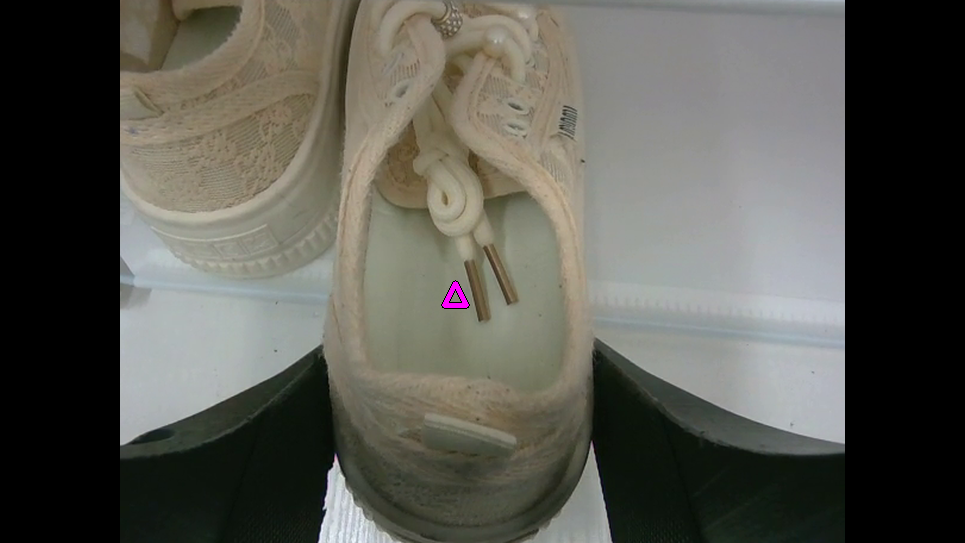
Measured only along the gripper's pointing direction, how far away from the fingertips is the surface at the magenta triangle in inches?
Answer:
0.6in
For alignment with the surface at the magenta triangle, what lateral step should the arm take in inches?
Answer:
Left by 0.1in
